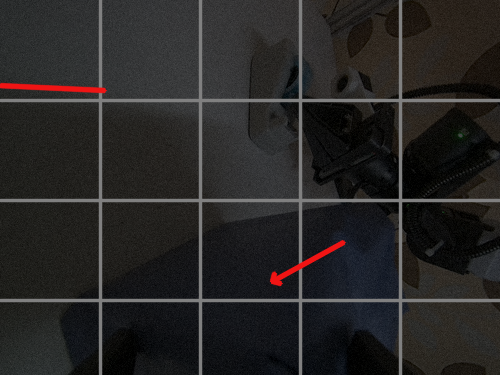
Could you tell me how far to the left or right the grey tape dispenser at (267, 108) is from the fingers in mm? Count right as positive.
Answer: 28
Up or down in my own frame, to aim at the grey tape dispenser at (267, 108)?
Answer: up
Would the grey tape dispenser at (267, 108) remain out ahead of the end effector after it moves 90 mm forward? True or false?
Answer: True.
